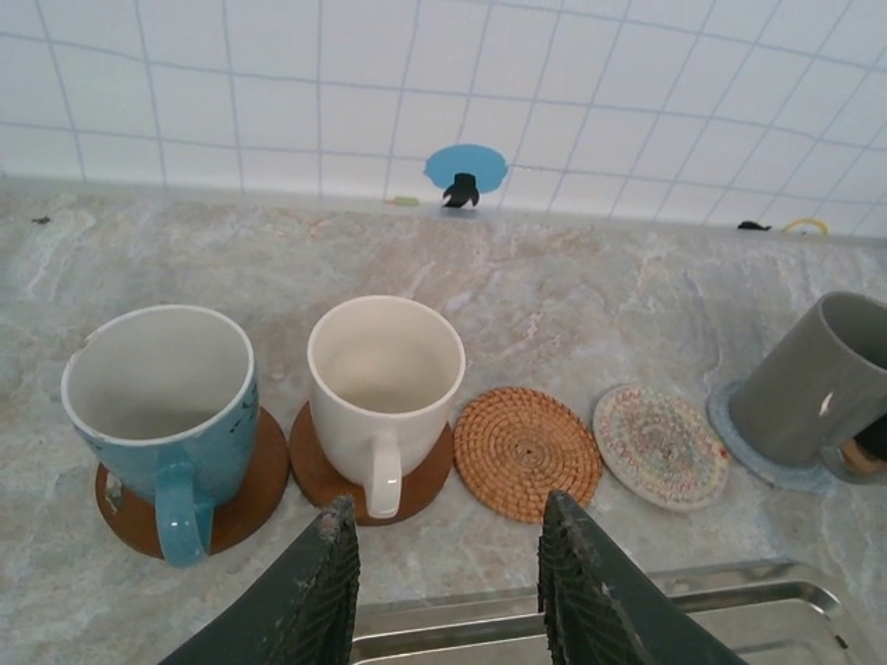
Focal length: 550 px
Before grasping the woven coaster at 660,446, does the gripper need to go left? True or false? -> False.
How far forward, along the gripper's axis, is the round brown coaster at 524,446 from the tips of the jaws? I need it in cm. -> About 23.7 cm.
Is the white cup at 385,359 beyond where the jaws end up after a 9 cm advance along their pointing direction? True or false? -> True.
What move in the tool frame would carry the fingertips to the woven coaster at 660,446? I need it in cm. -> Right by 16.1 cm, down by 18.7 cm, forward by 25.2 cm.
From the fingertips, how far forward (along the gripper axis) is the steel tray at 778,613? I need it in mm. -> About 152 mm.
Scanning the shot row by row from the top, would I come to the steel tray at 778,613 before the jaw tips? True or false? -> False.
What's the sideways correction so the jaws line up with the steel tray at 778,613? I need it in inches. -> Right by 8.3 in.
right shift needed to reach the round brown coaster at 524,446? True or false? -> True.
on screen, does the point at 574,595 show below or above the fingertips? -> Below.
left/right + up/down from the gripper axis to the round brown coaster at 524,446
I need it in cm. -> Right by 5.6 cm, down by 17.5 cm.
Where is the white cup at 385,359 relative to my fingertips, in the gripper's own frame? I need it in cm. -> Left by 3.6 cm, down by 9.3 cm, forward by 21.8 cm.
